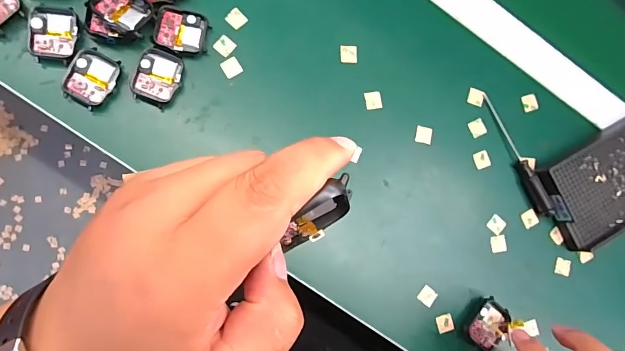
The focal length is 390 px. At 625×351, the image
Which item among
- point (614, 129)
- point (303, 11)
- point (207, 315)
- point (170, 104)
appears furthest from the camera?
point (614, 129)

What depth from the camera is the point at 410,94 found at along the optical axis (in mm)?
386

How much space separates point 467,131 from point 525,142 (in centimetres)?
6.4

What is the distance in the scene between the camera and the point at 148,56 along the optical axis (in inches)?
12.89

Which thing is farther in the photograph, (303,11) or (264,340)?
(303,11)

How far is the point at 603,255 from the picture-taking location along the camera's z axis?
41.6cm

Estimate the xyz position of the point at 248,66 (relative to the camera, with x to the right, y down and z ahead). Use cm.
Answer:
(-5.9, -9.8, 35.5)

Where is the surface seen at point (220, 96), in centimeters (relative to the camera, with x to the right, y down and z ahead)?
(-8.3, -7.1, 34.7)

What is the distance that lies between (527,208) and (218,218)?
37.0 cm

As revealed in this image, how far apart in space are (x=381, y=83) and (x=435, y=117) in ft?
0.20

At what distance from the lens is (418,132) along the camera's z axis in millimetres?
385

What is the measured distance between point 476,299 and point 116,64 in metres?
0.39

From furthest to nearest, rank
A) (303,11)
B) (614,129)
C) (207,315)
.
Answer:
(614,129)
(303,11)
(207,315)

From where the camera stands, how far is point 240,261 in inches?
4.69

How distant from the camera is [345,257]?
1.170 feet

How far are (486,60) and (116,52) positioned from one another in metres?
0.35

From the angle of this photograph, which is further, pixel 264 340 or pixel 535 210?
pixel 535 210

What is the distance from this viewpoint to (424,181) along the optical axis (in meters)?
0.39

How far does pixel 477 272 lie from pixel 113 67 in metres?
0.38

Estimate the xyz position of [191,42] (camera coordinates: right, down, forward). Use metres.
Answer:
(-0.106, -0.116, 0.338)

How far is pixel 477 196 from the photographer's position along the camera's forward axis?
394mm

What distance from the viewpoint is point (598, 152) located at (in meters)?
0.41

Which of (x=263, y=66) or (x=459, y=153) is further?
(x=459, y=153)
